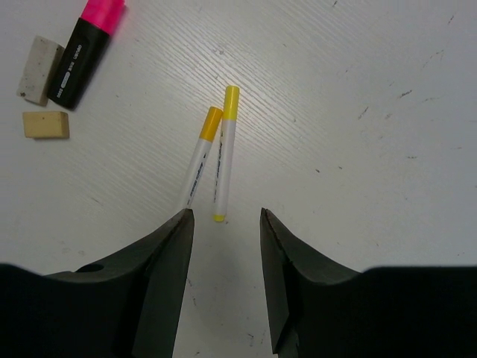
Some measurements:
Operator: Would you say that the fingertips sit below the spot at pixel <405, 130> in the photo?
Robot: yes
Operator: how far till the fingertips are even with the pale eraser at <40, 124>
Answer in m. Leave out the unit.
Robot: 0.114
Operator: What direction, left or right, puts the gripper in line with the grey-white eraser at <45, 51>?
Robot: left
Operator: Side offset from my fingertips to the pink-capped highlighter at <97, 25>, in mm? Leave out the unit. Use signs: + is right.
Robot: -113
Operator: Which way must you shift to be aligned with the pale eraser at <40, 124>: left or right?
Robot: left
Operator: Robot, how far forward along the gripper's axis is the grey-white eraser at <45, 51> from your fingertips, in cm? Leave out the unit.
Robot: 15.9
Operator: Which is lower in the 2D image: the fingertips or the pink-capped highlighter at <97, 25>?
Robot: the fingertips
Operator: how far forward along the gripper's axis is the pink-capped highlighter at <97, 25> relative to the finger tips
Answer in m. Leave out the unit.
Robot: 0.172
